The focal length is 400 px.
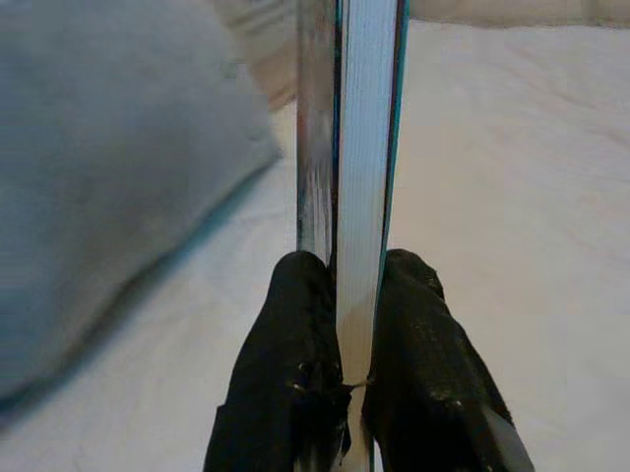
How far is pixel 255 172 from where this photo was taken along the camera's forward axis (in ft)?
1.333

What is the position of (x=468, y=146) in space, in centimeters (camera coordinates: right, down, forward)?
(19.8, -11.4, 51.3)

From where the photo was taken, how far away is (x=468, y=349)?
2.58 inches

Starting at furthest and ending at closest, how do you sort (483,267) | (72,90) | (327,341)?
1. (483,267)
2. (72,90)
3. (327,341)

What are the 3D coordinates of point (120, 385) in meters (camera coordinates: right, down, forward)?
(-0.138, 0.108, 0.287)

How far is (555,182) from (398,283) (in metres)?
0.448

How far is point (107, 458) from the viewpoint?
25.5 centimetres

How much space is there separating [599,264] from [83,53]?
1.408ft

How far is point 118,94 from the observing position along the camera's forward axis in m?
0.270

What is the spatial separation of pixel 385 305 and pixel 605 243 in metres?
0.383

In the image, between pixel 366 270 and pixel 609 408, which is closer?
pixel 366 270

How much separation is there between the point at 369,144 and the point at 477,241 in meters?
0.338

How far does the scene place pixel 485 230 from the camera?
0.386 metres

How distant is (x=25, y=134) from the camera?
232mm

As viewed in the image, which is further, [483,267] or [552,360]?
[483,267]

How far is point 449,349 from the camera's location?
0.063 meters

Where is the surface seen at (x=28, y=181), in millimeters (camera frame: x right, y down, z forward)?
(-165, -31, 231)

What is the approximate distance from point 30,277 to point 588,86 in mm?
764

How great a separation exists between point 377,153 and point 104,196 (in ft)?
0.795

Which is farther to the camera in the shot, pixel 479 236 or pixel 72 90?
pixel 479 236

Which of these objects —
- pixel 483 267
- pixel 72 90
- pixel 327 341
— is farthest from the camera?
pixel 483 267

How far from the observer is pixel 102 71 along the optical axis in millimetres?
264

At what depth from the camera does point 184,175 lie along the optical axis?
309mm
